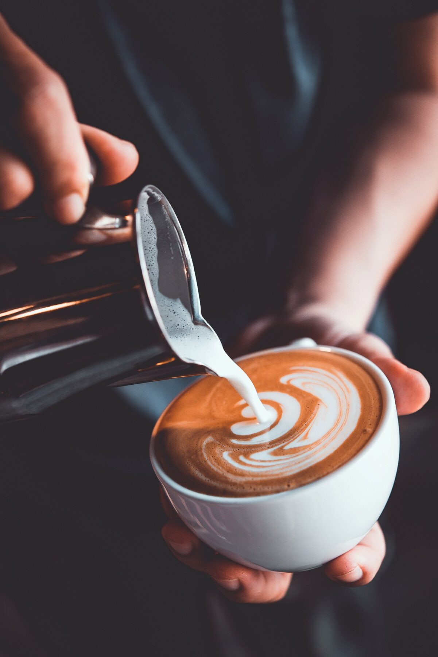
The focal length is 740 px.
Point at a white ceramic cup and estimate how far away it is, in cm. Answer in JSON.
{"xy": [304, 506], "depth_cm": 29.6}
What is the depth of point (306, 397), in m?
0.356
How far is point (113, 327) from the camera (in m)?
0.274
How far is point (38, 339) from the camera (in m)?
0.279
